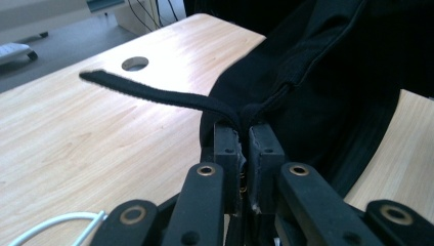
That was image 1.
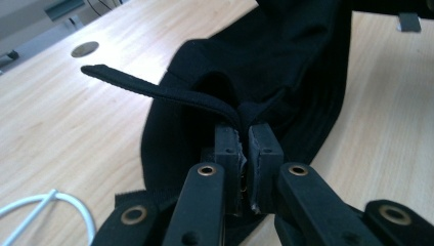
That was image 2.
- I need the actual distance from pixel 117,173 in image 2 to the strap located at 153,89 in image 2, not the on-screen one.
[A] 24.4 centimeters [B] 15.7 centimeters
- B
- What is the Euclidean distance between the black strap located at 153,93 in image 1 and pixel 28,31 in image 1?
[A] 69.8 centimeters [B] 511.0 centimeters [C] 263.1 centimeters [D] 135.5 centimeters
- D
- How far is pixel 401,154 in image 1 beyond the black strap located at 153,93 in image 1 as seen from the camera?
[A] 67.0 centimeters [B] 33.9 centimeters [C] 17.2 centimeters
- C
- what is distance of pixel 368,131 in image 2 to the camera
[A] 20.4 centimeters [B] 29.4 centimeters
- A
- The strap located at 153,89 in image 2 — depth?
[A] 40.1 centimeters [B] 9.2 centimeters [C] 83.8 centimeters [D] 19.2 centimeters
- B
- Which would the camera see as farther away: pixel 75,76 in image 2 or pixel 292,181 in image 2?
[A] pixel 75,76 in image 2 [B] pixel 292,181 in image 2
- A
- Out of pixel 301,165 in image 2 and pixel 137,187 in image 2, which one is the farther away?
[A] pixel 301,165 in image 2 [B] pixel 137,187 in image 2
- B
